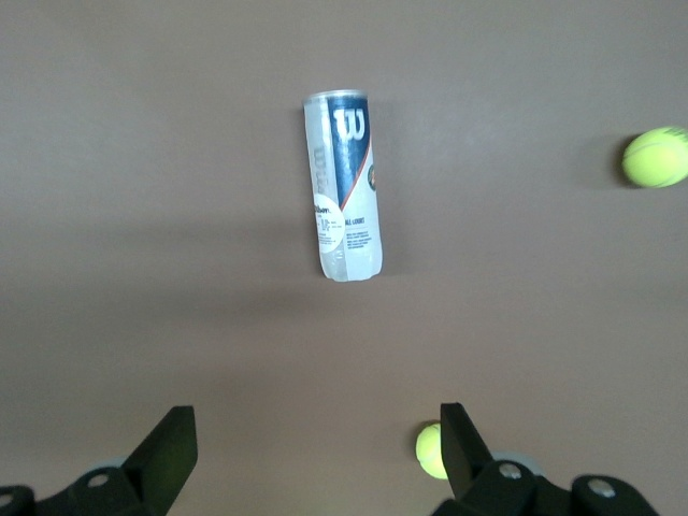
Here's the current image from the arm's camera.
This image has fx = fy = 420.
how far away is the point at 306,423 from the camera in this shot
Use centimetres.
The depth is 60.1 centimetres.
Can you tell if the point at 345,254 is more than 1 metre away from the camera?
no
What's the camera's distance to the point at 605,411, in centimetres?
The depth is 58.2 centimetres.
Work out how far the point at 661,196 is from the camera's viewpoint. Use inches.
20.3 inches, roughly.
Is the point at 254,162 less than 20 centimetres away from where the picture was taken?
no
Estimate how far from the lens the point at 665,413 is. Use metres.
Maybe 0.579 metres.
